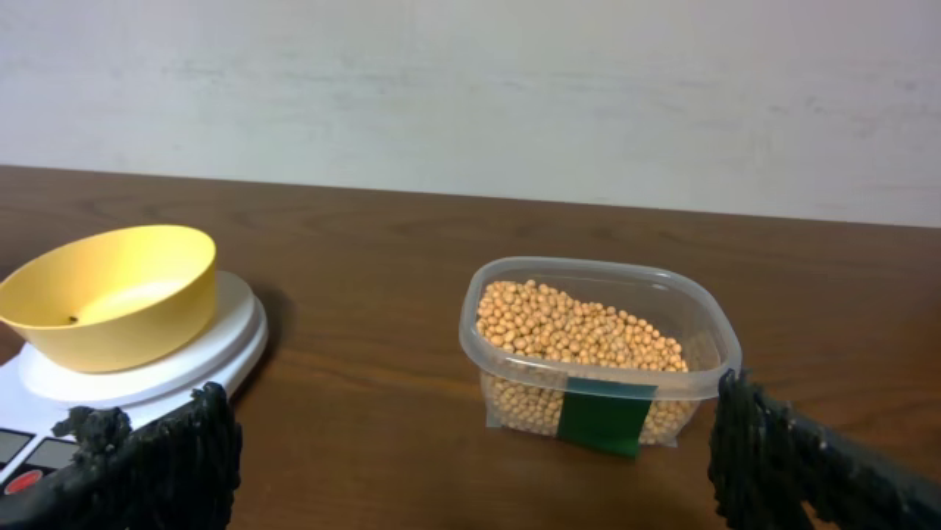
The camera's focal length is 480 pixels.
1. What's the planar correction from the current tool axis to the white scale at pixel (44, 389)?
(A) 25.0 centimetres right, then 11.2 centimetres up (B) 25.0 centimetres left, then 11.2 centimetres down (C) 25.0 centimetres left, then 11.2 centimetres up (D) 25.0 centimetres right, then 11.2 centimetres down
B
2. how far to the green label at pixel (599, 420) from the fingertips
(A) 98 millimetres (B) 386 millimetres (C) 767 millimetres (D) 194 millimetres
D
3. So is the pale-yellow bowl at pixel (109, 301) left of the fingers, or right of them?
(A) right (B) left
B
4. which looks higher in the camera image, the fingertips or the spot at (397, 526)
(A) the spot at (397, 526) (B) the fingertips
B
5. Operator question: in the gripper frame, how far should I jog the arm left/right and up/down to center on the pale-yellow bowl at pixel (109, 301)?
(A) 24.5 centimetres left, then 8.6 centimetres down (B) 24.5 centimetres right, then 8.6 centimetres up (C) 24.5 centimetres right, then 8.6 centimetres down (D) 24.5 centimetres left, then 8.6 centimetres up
A
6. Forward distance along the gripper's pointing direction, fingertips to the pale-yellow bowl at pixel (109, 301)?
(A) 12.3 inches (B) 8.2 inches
B
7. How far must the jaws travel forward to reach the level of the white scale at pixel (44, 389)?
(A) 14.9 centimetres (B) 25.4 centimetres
A
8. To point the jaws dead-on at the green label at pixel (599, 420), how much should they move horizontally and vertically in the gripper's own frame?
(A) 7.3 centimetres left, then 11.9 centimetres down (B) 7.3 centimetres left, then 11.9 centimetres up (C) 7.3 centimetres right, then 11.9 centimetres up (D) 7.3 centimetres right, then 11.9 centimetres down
D
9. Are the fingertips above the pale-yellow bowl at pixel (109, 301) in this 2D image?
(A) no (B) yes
A
